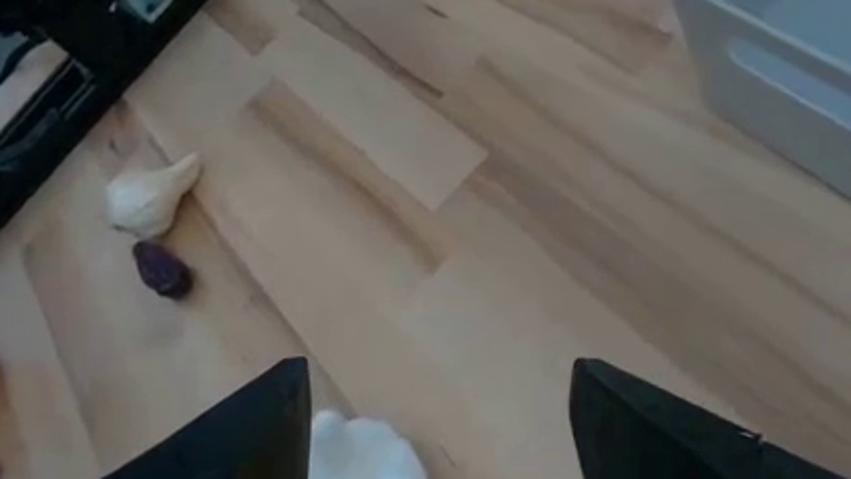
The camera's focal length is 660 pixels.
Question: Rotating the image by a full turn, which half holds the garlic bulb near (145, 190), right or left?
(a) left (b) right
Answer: (a) left

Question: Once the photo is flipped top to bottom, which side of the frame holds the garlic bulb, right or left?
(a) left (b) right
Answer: (a) left

